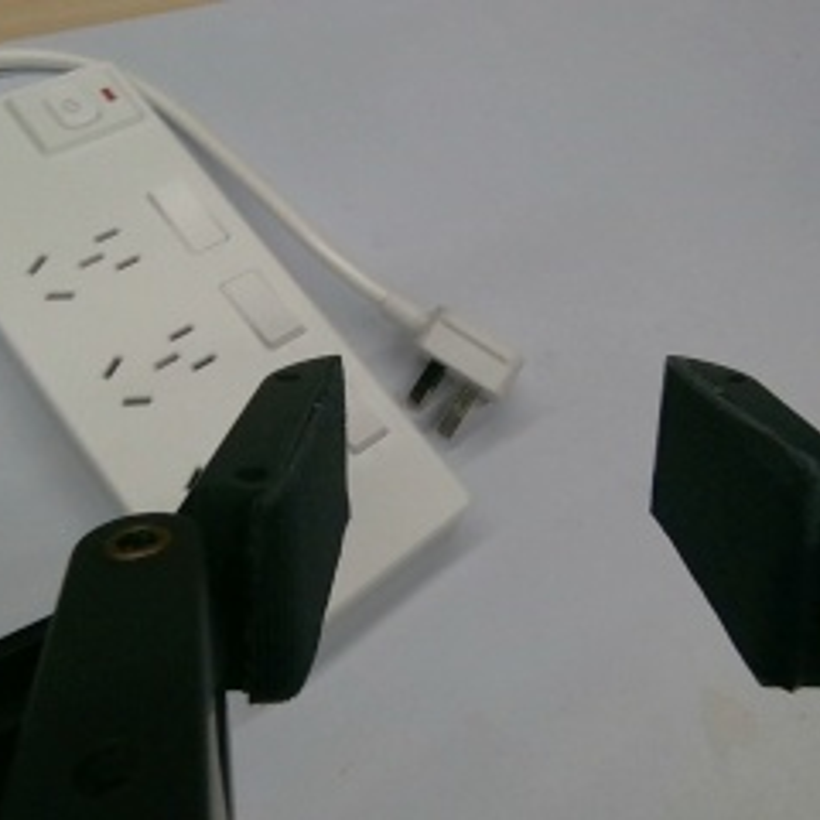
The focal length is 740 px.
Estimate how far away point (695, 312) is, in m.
0.318
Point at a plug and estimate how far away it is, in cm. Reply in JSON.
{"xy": [476, 363], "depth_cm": 24.5}
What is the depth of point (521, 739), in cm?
22.9
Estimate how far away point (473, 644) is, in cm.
23.8
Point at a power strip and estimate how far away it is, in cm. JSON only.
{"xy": [148, 312], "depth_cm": 23.5}
